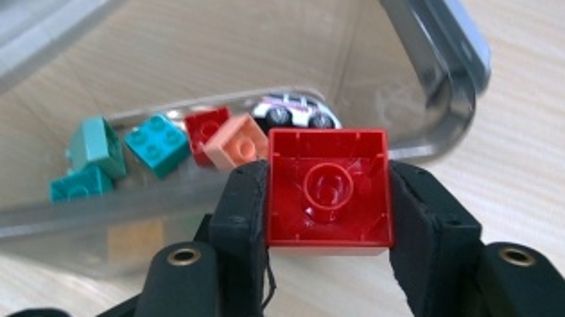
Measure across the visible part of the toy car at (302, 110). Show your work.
Real size ≈ 5.0 cm
Endpoints: (255, 109), (331, 112)
Size in pixels = sqrt((331 - 255)^2 + (112 - 109)^2) = 76 px
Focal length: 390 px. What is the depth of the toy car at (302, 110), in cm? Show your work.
Depth = focal length * real size / size in pixels = 390 * 5.0 / 76 = 25.7 cm
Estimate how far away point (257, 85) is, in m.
0.320
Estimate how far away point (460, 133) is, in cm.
14.8
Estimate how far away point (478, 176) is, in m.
0.287
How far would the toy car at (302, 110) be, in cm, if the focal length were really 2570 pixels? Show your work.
Depth = focal length * real size / size in pixels = 2570 * 5.0 / 76 = 169.1 cm
